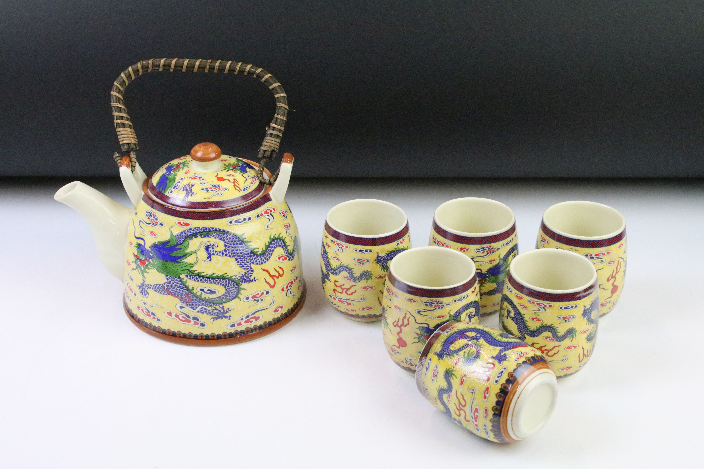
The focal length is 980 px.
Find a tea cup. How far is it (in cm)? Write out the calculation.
Pixel: (487, 380)
Edge pixels: (424, 348), (549, 414)
Size in pixels = √((549 - 424)² + (414 - 348)²) = 141 px
Physical size ≈ 9.1 cm
Distance from the camera = focal length · physical size / size in pixels = 980 · 9.1 / 141 = 63.2 cm
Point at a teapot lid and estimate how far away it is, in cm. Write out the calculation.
Pixel: (205, 180)
Edge pixels: (148, 184), (257, 178)
Size in pixels = √((257 - 148)² + (184 - 178)²) = 109 px
Physical size ≈ 8.0 cm
Distance from the camera = focal length · physical size / size in pixels = 980 · 8.0 / 109 = 71.9 cm
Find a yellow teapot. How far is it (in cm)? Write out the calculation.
Pixel: (200, 229)
Edge pixels: (151, 60), (231, 341)
Size in pixels = √((231 - 151)² + (341 - 60)²) = 292 px
Physical size ≈ 21.5 cm
Distance from the camera = focal length · physical size / size in pixels = 980 · 21.5 / 292 = 72.2 cm
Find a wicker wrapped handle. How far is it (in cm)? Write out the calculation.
Pixel: (205, 68)
Edge pixels: (110, 95), (287, 112)
Size in pixels = √((287 - 110)² + (112 - 95)²) = 178 px
Physical size ≈ 13.1 cm
Distance from the camera = focal length · physical size / size in pixels = 980 · 13.1 / 178 = 72.1 cm
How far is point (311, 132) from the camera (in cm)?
93.7
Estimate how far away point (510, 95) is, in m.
0.911
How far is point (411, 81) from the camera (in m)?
0.903
